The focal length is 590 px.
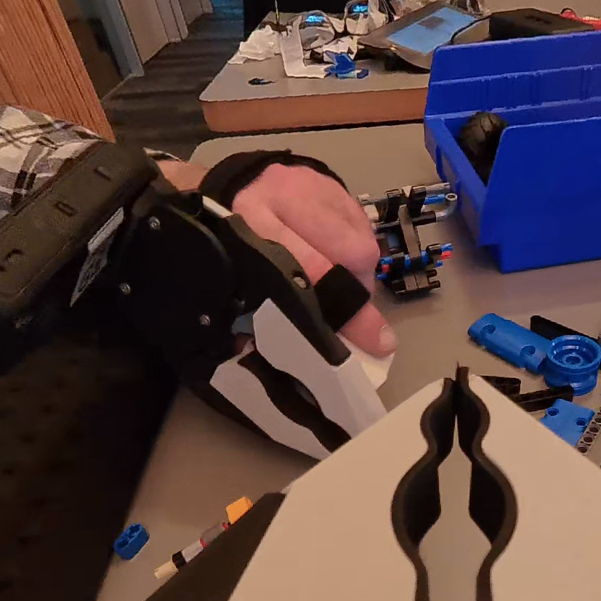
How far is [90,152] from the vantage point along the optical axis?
0.288 metres

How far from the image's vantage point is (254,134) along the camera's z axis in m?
0.770

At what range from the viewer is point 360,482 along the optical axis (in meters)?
0.093

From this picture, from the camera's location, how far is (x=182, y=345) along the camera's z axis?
297 millimetres

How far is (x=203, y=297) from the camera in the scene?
0.278 meters

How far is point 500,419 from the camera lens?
106mm
